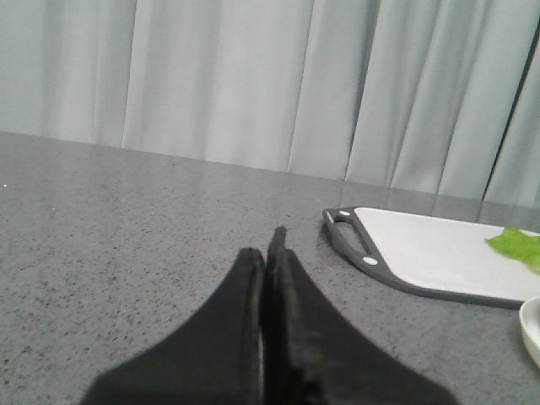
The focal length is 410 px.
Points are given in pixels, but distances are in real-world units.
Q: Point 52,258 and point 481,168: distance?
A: 75.0 cm
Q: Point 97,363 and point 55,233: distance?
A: 19.8 cm
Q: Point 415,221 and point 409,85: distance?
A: 28.4 cm
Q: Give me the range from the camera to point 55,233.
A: 40.7 cm
